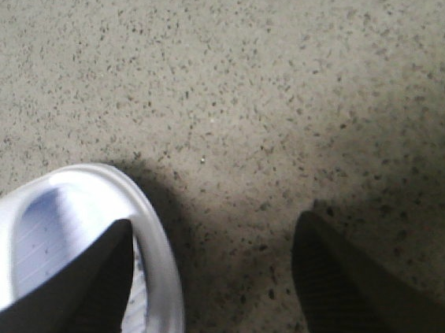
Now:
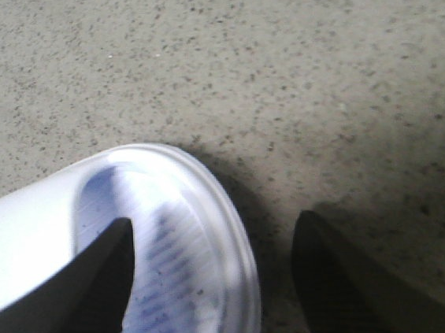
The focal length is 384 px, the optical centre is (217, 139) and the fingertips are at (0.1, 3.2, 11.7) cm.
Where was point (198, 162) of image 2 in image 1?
[130, 180]
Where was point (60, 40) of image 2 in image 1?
[13, 63]
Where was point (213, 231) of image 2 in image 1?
[142, 245]
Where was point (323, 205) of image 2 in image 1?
[246, 212]
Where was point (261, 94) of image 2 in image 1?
[195, 111]
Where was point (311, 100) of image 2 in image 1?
[237, 114]
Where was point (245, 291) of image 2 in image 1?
[168, 298]
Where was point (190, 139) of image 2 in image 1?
[132, 156]
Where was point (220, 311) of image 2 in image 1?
[146, 318]
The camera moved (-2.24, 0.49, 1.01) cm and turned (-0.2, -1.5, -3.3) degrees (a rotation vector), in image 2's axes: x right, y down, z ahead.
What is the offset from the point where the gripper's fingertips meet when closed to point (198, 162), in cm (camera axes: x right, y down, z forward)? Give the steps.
Same point in image 1: (130, 180)
Lens distortion: small
Without the rotation = (130, 180) rotated by (0.2, 1.5, 3.3) degrees = (138, 174)
Parallax in x = 138 - 198 = -60 px
Pixels from centre = 138 - 217 = -79 px
Depth = (focal length × move right - pixels from centre × move ahead) / parallax = (384 × (-2.24) - (-79) × 1.01) / (-60) = (-860.16 - (-79.79)) / (-60) = -780.37 / (-60) = 13.0 cm
Right of the camera = (x - centre x) × depth / focal length = (198 - 217) × 13.0 / 384 = -0.6 cm
Down from the camera = (y - centre y) × depth / focal length = (162 - 139) × 13.0 / 384 = 0.8 cm
From the fingertips = (right, down, depth) - fingertips = (-0.6, 0.8, 13.0) - (0.1, 3.2, 11.7) = (-0.7, -2.4, 1.3) cm
If I closed now, would that point be between the fingertips? no
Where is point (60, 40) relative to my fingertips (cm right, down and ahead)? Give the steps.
Same point in image 1: (13, 63)
Lens distortion: small
Without the rotation = (13, 63) rotated by (0.2, 1.5, 3.3) degrees = (30, 51)
Parallax in x = 30 - 60 = -30 px
Pixels from centre = 30 - 217 = -187 px
Depth = (focal length × move right - pixels from centre × move ahead) / parallax = (384 × (-2.24) - (-187) × 1.01) / (-30) = (-860.16 - (-188.87)) / (-30) = -671.29 / (-30) = 22.4 cm
Right of the camera = (x - centre x) × depth / focal length = (60 - 217) × 22.4 / 384 = -9.2 cm
Down from the camera = (y - centre y) × depth / focal length = (40 - 139) × 22.4 / 384 = -5.8 cm
From the fingertips = (right, down, depth) - fingertips = (-9.2, -5.8, 22.4) - (0.1, 3.2, 11.7) = (-9.3, -9.0, 10.7) cm
If I closed now, would that point be between the fingertips? no
